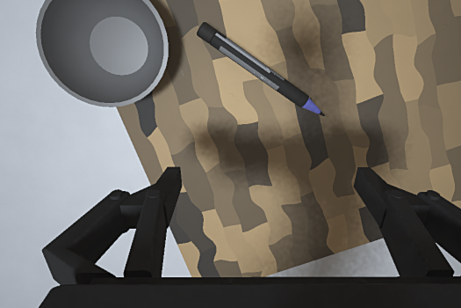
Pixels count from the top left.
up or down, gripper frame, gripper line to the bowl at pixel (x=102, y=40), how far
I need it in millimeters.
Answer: Target offset 54 mm up.
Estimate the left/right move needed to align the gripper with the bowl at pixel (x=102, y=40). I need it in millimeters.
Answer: 121 mm left, roughly.
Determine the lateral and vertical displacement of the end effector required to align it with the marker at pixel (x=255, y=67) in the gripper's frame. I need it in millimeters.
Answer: Correction is 2 mm left and 35 mm up.
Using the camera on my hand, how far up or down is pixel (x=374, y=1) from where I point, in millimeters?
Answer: Moving 83 mm up aligns it.
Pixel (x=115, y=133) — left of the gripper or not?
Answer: Yes.
